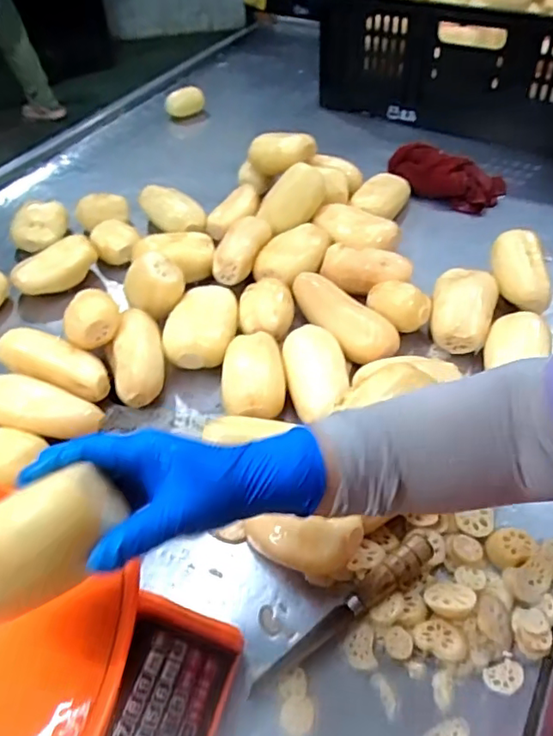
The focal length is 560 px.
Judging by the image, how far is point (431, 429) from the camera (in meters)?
0.38

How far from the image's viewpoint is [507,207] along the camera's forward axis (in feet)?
3.10

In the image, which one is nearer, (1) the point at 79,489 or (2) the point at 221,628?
(1) the point at 79,489

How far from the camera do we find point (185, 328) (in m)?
0.68

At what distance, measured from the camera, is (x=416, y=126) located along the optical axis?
3.849 ft

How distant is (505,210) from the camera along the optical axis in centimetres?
94.2

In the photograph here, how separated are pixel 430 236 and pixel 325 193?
19.1 centimetres

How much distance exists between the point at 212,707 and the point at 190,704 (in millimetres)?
21

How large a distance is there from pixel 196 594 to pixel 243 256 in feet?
1.50

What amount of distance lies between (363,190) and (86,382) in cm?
54.2

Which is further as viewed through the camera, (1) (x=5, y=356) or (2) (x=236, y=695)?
(1) (x=5, y=356)

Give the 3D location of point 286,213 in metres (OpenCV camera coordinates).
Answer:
(0.015, -0.237, 0.862)

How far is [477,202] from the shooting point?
950mm

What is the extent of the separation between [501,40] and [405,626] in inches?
39.50

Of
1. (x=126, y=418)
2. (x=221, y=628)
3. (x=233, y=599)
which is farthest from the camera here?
(x=126, y=418)

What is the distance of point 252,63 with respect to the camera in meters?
1.47

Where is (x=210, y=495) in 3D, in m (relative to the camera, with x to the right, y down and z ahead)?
(-0.041, 0.079, 0.349)

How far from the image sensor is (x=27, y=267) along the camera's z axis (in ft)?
2.67

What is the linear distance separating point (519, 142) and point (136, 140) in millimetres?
796

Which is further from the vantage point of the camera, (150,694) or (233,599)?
(233,599)

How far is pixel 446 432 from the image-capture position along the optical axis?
0.38 m

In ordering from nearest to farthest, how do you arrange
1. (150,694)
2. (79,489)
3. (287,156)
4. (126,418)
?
(79,489), (150,694), (126,418), (287,156)

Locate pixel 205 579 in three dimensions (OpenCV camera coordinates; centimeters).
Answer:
(-6.9, 20.6, 55.0)
